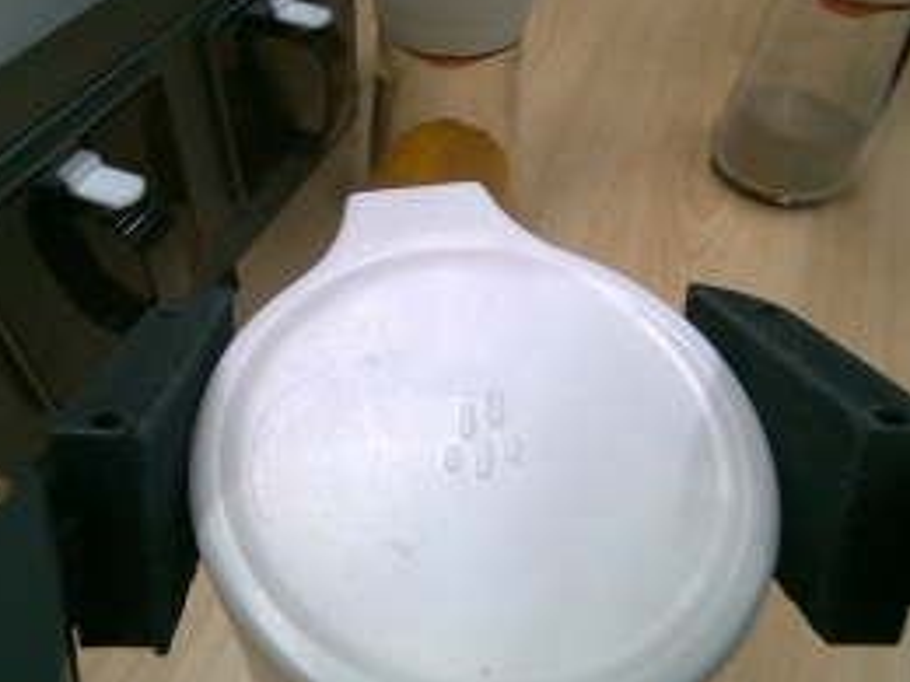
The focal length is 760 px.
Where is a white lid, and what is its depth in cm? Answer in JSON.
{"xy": [488, 505], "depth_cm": 7.9}
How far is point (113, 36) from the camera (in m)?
0.258
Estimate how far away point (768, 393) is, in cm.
8.7
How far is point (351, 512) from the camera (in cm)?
7.9
